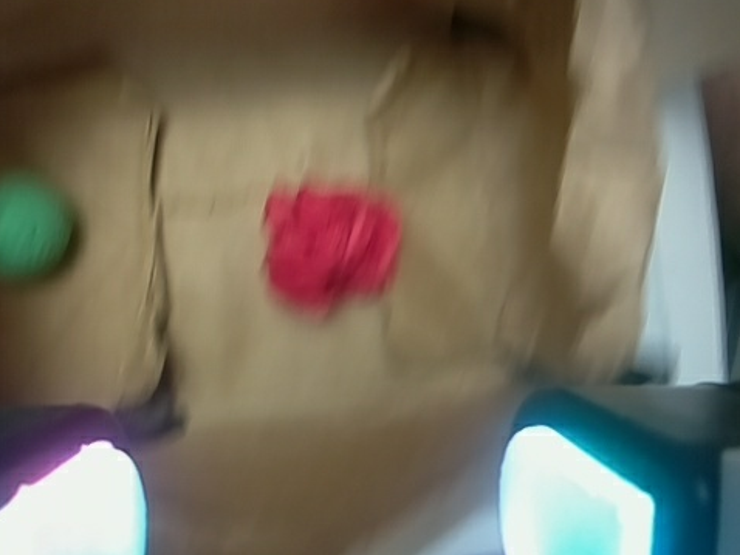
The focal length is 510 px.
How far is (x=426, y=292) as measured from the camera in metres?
0.246

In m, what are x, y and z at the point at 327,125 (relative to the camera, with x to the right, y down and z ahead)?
(-0.019, -0.071, 0.237)

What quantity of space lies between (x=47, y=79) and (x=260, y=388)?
173 mm

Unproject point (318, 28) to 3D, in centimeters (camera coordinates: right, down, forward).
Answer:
(-2.3, -11.5, 22.9)

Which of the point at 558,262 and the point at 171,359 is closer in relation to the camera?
the point at 558,262

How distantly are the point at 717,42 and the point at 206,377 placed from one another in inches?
10.34

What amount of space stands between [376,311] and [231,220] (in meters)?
0.080

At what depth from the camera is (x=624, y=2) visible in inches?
5.17

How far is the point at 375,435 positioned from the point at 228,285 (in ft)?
0.324

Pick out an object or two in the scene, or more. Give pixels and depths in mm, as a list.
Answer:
- red paper [332,248]: 205 mm
- green ball [19,229]: 188 mm

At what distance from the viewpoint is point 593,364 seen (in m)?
0.145

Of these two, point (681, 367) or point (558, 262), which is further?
point (681, 367)

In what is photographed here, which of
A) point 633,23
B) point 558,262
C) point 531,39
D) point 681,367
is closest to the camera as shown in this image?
point 633,23

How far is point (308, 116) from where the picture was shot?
23.5 centimetres

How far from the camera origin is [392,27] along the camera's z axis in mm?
235

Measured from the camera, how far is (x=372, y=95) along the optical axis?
0.783ft

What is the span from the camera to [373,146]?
0.239 metres

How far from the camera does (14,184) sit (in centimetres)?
19.7
